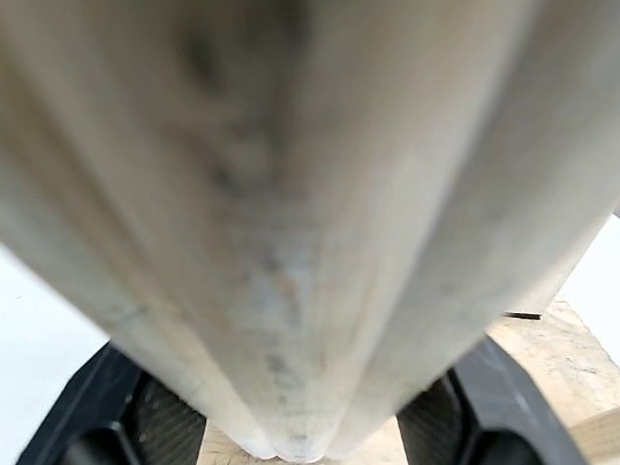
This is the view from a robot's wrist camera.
**If I'm looking through this camera, how far away is the surface at (391, 122), in metres? Digits only.**
0.035

**How far off is the surface at (347, 145) from the surface at (287, 244), in metres? Digits only.**
0.013

**I'm wondering how far the surface at (209, 411) is from the surface at (391, 122). In metres, please. Digits only.**
0.066

**please estimate depth for the surface at (209, 411)
In metres, please. Digits only.**
0.070

**Please compute the straight-line distance between the surface at (566, 183) and the surface at (430, 169). In metres, please. Digits only.**
0.017

**How much distance separates the camera from the surface at (430, 169), in metres? Digits only.**
0.038

